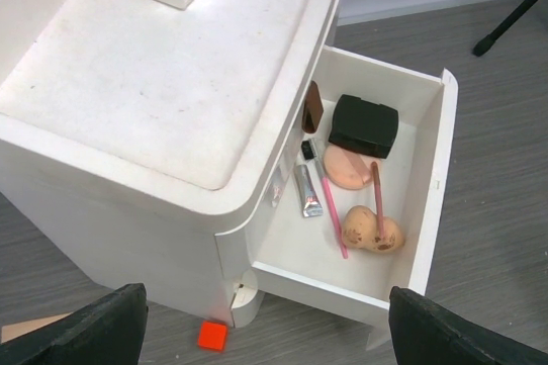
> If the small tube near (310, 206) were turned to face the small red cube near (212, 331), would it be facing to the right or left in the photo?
left
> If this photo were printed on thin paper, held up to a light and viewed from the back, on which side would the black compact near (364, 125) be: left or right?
left
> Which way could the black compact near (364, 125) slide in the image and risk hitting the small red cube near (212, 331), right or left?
left
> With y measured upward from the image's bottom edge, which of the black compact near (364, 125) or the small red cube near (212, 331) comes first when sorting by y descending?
the black compact
